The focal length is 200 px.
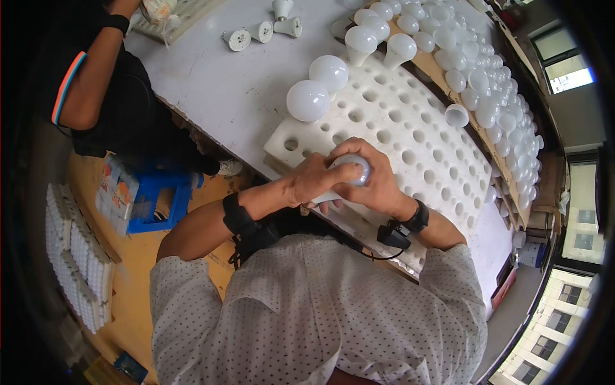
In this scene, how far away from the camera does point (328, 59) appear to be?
268mm

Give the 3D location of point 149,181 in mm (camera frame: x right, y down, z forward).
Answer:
(-666, -33, 605)

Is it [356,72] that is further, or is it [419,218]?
[356,72]

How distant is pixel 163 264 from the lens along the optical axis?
19.5 cm

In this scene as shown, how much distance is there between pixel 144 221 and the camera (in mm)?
597

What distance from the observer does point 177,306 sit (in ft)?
0.51

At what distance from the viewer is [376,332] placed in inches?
6.26

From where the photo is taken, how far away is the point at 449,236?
285mm

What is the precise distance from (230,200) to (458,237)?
39.8 centimetres

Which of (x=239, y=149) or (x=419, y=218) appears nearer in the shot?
(x=419, y=218)

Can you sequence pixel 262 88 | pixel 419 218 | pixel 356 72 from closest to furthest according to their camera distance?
pixel 419 218 < pixel 356 72 < pixel 262 88

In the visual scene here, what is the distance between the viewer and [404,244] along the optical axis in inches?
12.51

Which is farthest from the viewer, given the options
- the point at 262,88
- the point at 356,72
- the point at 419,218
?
the point at 262,88

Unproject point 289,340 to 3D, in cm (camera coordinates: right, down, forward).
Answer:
(-2.3, 15.2, 15.4)

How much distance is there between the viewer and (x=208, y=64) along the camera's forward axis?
0.39 m

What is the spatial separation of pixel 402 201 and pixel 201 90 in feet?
1.63

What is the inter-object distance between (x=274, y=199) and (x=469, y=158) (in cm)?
51.6

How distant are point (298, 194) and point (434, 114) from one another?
15.64 inches

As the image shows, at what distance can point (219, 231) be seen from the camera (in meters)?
0.24

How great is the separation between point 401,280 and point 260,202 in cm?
24.8

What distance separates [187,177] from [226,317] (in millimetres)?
878

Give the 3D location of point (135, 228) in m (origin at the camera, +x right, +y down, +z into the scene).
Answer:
(-0.713, 0.158, 0.540)
